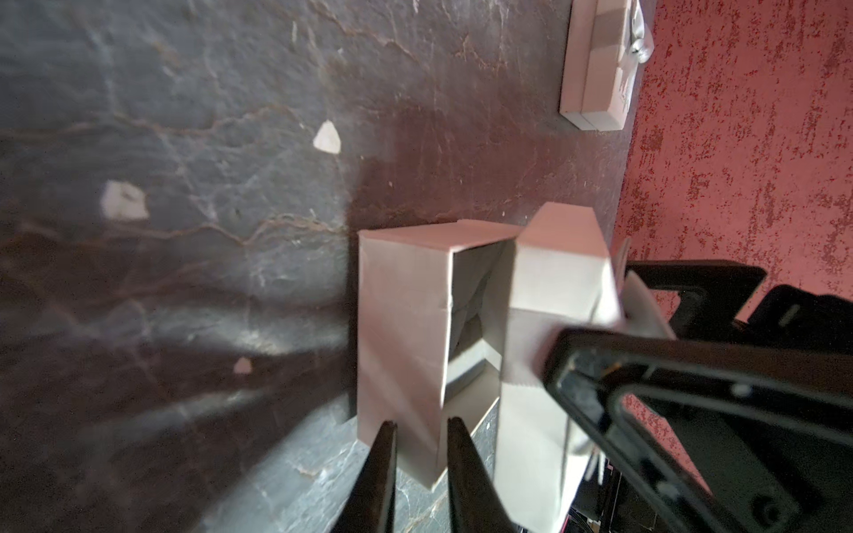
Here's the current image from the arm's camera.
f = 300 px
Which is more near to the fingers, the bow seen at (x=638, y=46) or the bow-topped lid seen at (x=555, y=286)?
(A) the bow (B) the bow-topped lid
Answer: (B)
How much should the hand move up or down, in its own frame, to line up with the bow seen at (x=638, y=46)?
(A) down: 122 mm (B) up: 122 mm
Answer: (B)
